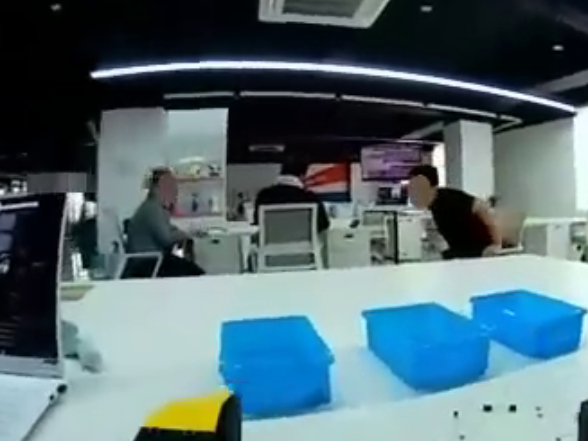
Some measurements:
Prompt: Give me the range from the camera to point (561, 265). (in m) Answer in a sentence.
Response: The z-distance from the camera to point (561, 265) is 0.989 meters.

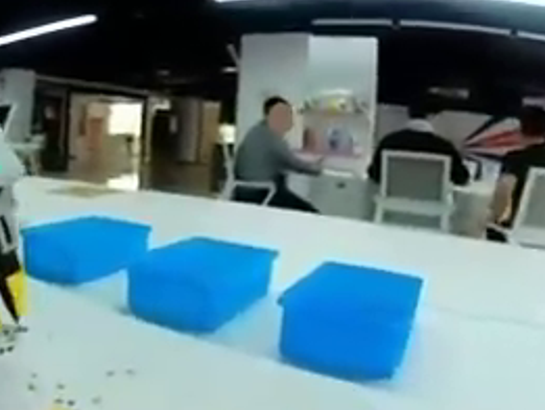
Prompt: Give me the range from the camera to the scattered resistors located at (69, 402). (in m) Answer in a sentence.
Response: The z-distance from the camera to the scattered resistors located at (69, 402) is 0.264 meters.

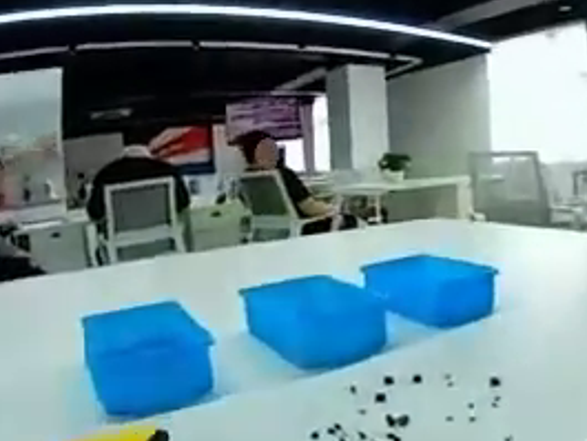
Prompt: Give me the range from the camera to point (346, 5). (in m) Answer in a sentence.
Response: The z-distance from the camera to point (346, 5) is 4.038 meters.

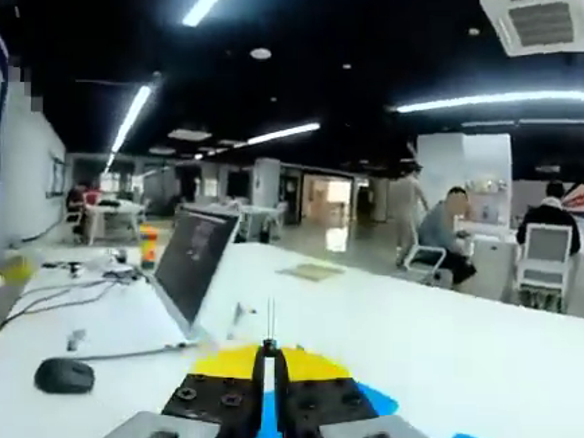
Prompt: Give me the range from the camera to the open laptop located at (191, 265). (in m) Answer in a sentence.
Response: The z-distance from the camera to the open laptop located at (191, 265) is 0.550 meters.

